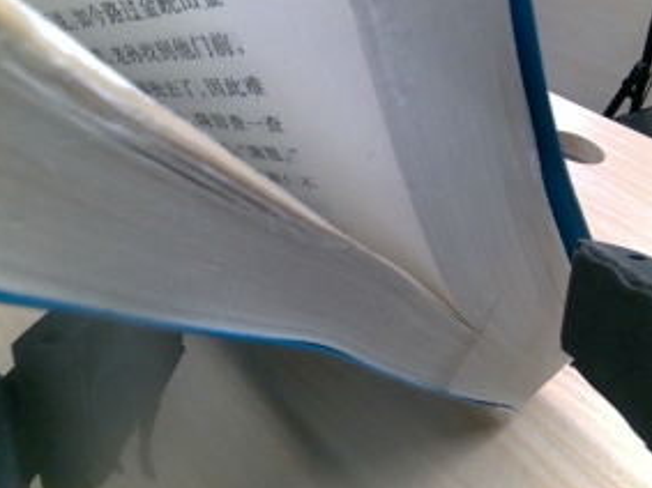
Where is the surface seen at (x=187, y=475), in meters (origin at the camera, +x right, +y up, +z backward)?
(-0.047, -0.078, -0.170)

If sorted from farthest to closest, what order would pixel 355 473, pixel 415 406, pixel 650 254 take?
1. pixel 650 254
2. pixel 415 406
3. pixel 355 473

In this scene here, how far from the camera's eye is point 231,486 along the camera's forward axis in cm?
16.9

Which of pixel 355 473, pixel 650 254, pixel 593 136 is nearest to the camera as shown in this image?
pixel 355 473

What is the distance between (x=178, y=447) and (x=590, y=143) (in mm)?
377

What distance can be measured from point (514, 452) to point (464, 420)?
2.1cm

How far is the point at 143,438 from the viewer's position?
17.7 cm

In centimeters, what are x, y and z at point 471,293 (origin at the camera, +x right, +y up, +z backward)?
(3.6, -1.2, -12.6)

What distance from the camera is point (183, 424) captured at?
0.18 metres

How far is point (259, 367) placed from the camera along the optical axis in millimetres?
204

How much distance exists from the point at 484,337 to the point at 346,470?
73mm

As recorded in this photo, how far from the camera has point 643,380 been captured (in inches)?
2.92

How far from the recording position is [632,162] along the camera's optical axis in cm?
38.3

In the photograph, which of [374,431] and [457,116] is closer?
[457,116]

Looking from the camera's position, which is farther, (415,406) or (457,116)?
(415,406)

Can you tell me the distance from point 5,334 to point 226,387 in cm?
9.2

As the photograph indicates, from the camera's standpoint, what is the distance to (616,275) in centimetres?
8.1

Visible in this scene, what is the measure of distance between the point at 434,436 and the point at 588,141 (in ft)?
1.02

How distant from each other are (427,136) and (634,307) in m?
0.05

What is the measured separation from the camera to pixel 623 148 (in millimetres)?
399

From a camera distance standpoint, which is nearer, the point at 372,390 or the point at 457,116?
the point at 457,116

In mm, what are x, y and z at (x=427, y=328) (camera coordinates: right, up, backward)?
(26, -22, -130)

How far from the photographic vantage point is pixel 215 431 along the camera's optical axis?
0.598 feet
